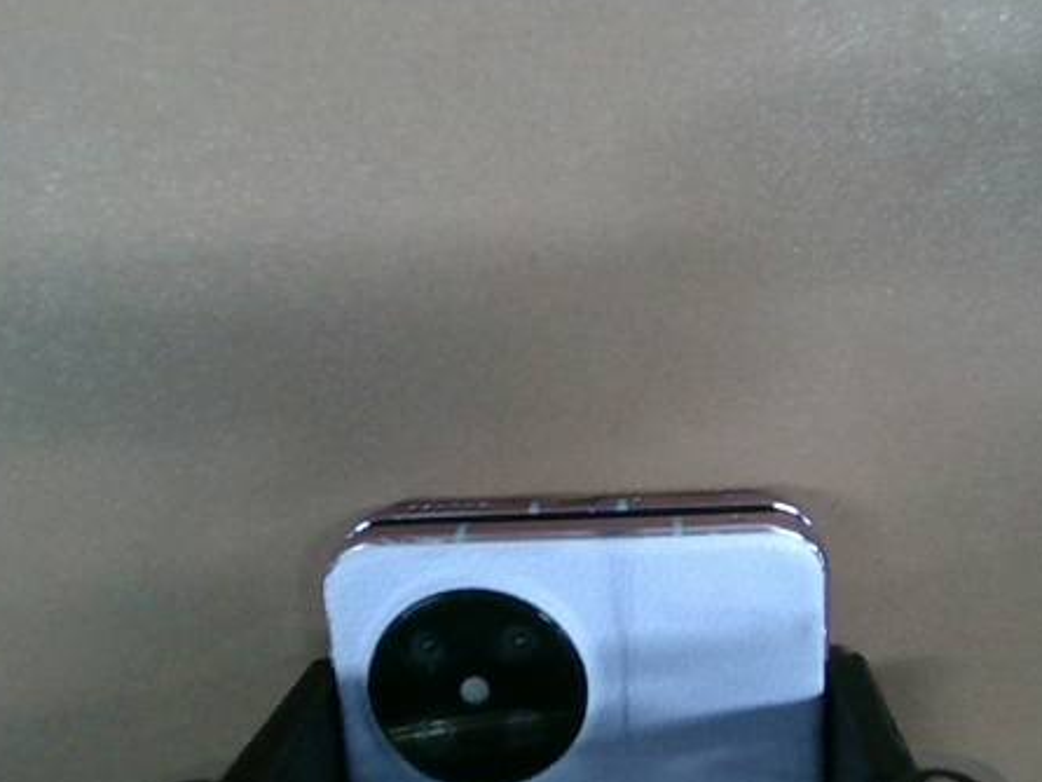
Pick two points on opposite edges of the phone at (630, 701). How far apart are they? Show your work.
True span: about 6.7 cm
Edges: (343, 704), (821, 700)
Apparent span = sqrt((821 - 343)^2 + (704 - 700)^2) = 478 px
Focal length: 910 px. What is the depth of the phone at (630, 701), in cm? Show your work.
Distance from the camera = focal length * true span / apparent span = 910 * 6.7 / 478 = 12.8 cm
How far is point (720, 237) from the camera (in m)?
0.134
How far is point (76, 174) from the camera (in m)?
0.133
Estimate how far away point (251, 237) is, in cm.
13.5
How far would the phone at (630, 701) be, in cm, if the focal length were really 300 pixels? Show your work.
Distance from the camera = focal length * true span / apparent span = 300 * 6.7 / 478 = 4.2 cm
